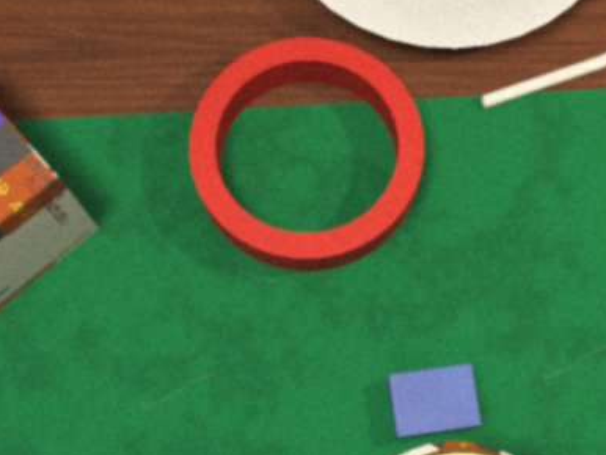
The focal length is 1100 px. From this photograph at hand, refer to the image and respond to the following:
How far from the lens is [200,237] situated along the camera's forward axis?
1.548 ft

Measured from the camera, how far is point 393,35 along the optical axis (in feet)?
1.543

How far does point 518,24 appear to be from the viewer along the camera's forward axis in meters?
0.472

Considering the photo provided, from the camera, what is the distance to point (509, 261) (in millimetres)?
465

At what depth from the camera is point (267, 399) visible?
45.3 cm

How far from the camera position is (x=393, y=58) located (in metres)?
0.492

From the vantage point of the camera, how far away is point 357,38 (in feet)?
1.623

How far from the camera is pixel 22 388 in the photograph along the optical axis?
458 millimetres

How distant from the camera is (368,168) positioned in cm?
47.8
